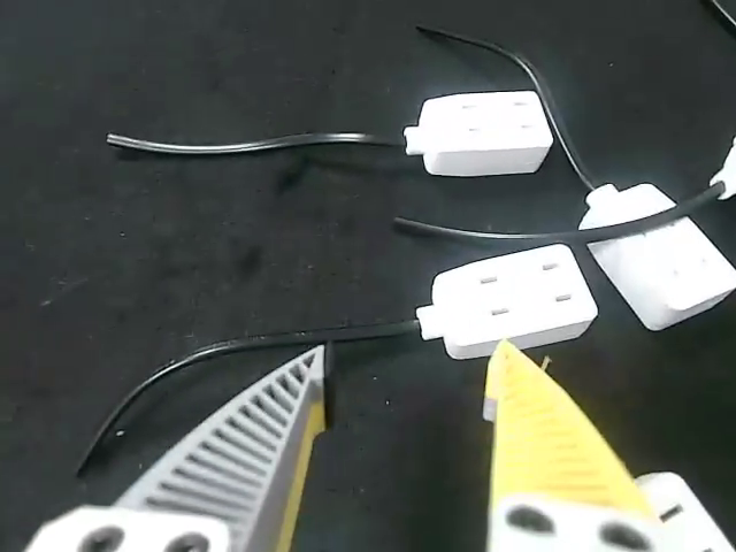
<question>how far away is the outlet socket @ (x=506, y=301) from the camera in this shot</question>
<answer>7 in</answer>
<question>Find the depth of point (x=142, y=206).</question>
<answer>9 in</answer>
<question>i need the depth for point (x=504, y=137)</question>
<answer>8 in</answer>
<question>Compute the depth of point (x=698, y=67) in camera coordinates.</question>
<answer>10 in</answer>
